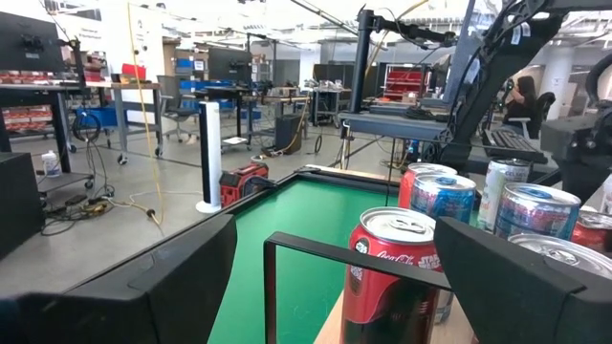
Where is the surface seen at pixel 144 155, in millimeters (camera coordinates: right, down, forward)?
(-2024, -242, 3807)

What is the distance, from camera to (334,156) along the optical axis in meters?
3.956

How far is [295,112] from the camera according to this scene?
471.4 centimetres

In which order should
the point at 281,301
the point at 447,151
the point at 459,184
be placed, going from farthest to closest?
the point at 447,151 → the point at 281,301 → the point at 459,184

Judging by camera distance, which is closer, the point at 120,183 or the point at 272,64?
the point at 120,183

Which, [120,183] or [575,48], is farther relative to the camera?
[575,48]

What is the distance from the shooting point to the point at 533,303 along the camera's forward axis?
67 millimetres

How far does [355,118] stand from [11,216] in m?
1.953

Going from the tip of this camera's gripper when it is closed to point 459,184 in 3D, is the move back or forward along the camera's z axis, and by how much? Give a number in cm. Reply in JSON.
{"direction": "forward", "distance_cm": 14.6}

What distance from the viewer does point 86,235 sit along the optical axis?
6.348 ft

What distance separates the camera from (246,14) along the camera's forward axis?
463.0cm

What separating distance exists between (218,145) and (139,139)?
259.9 cm

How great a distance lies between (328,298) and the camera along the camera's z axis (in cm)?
38.9

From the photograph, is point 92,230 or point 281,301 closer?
point 281,301

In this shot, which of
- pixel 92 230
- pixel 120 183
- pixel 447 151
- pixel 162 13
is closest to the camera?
pixel 447 151

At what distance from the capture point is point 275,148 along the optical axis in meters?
4.134

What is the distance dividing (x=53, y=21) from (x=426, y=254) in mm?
3215

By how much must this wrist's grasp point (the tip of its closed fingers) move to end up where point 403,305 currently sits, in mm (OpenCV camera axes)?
(49, 62, 82)

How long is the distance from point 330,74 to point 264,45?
44.59 inches

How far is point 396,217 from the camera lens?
0.214 meters

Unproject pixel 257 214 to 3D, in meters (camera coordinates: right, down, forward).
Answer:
(-0.104, 0.081, 0.634)

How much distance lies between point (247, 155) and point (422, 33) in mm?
2965

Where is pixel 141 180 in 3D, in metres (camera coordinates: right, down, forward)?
(-1.616, 0.051, 2.968)

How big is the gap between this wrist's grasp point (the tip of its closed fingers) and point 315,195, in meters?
0.641

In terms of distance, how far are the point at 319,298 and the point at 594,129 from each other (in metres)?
0.348

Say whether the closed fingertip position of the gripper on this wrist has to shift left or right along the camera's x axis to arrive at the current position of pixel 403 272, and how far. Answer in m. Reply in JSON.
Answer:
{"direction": "right", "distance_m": 0.030}

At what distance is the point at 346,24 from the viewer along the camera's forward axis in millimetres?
4530
